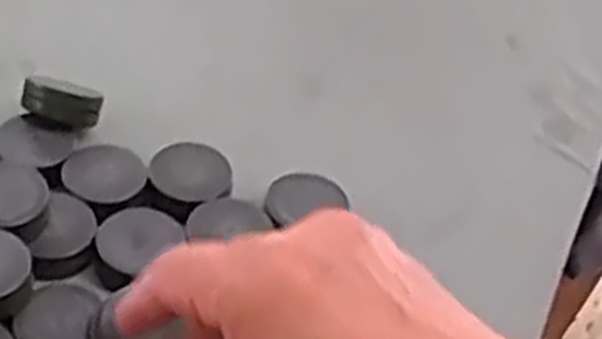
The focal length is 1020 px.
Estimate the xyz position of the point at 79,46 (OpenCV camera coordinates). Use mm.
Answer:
(-103, -58, 470)

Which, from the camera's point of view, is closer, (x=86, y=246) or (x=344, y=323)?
(x=344, y=323)

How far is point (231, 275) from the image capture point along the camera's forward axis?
0.260 metres

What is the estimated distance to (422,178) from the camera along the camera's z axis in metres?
0.439

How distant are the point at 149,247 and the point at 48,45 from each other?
14.3cm

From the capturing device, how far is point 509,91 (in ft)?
1.612

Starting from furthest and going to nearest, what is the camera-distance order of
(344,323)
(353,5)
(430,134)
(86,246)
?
(353,5), (430,134), (86,246), (344,323)

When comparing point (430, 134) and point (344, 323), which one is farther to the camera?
point (430, 134)

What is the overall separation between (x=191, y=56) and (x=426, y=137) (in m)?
0.115

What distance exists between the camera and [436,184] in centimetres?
43.7

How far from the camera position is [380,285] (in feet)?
0.853

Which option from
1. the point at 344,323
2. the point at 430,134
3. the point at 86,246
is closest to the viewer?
the point at 344,323

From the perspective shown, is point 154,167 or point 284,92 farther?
point 284,92

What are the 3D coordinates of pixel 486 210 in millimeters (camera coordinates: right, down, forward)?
(78, 17, 442)

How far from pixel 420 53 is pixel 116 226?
0.199m

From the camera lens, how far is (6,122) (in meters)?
0.406

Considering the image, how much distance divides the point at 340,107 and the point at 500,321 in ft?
0.409

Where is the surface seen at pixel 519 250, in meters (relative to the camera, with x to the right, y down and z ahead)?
(0.093, 0.035, 0.449)

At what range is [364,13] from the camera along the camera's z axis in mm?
529

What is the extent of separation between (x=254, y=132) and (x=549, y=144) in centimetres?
13.5

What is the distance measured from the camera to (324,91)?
0.484 meters

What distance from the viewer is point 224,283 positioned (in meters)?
0.261

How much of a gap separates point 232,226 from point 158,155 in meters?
0.044
